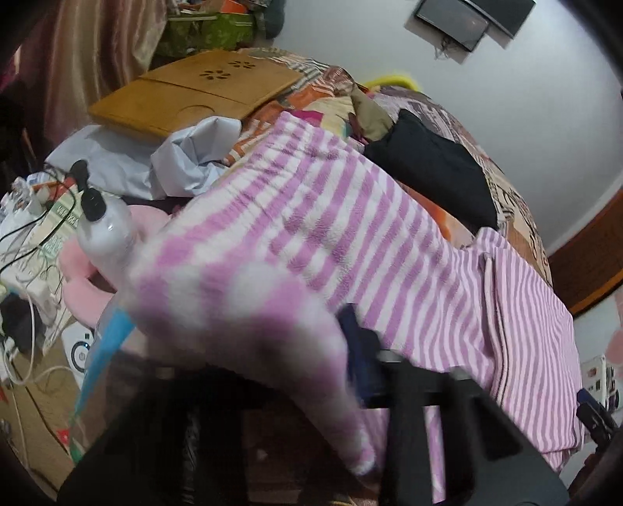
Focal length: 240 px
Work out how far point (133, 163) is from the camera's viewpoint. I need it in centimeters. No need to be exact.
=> 31cm, roughly.
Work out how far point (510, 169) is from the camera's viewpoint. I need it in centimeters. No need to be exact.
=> 123cm, roughly.
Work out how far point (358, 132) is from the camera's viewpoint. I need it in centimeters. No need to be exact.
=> 32cm, roughly.
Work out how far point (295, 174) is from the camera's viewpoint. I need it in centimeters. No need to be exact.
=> 12cm, roughly.
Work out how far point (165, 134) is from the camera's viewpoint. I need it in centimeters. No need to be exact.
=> 28cm, roughly.
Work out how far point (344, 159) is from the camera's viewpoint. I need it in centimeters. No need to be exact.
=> 14cm, roughly.
